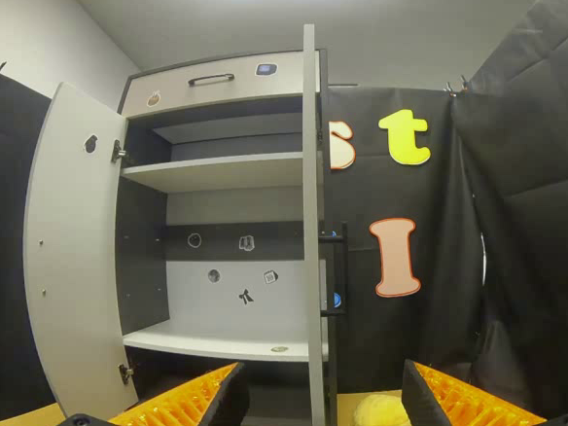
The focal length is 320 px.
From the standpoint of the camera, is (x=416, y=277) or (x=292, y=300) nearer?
(x=292, y=300)

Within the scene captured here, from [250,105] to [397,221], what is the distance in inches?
29.28

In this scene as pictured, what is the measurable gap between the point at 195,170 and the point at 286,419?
26.70 inches

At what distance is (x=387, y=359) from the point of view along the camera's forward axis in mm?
1025

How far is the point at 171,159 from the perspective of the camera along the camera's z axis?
0.968m

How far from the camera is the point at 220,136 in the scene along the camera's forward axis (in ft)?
3.045

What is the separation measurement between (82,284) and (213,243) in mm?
441

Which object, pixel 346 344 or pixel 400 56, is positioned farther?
pixel 400 56

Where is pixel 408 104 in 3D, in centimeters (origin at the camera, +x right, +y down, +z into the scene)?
(54.0, -56.5, 124.3)

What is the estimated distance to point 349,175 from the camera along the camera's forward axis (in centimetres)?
119.4

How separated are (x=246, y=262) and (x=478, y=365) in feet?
3.171

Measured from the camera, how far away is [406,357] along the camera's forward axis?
101.7cm

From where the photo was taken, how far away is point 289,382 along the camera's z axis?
0.755 meters

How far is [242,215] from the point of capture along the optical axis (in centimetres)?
92.4

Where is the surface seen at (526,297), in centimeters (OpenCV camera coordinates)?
(71.4, 27.5, 68.8)

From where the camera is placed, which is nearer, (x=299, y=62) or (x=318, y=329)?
(x=318, y=329)

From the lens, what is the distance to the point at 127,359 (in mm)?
625
